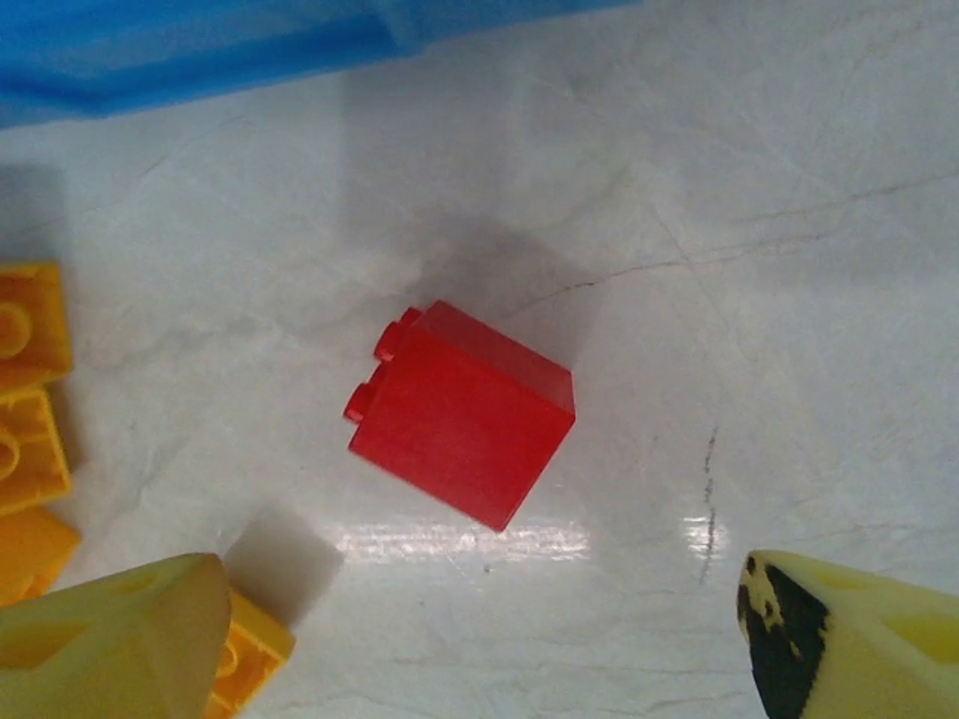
Does moving the yellow-orange lego located at <35, 337> a short way to the right in the image take it farther from the red lego located at <465, 412>?
No.
To bring the yellow-orange lego located at <35, 337> into the middle of the view after focusing on the red lego located at <465, 412>, should I tell the operator to pan left or right?
Left.
